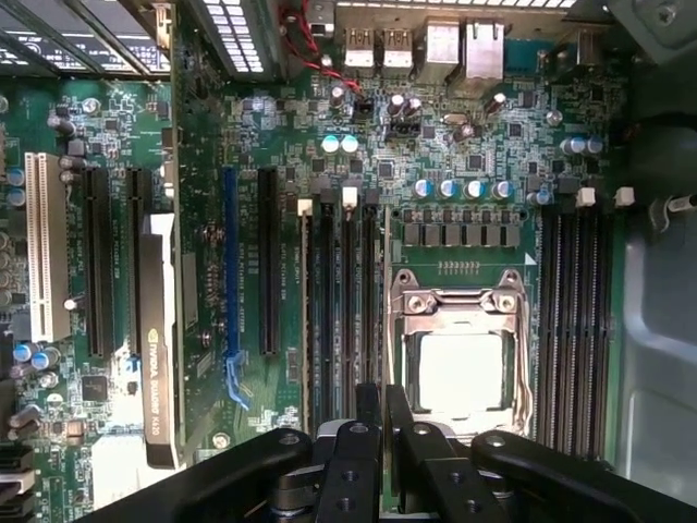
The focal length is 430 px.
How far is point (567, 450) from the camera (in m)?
0.227
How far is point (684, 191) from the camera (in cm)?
19.1
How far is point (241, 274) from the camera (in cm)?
21.2
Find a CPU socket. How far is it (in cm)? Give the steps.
Pixel: (459, 340)
Opposite edges: (388, 354), (527, 354)
Span in the image = 527 - 388 = 139 px
Real span ≈ 7.3 cm
Distance = focal length * real span / span in the image = 430 * 7.3 / 139 = 22.6 cm
